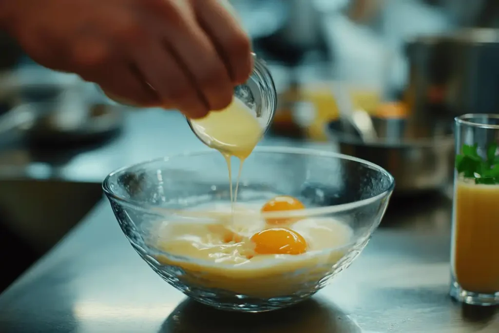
the glass bowl rim @ (264, 215) len:
19.8 centimetres
proximity winner the blurred metal bowl @ (403, 151) vs the glass bowl rim @ (264, 215):
the glass bowl rim
direct distance the blurred metal bowl @ (403, 151)–the glass bowl rim @ (264, 215):
29.7 centimetres
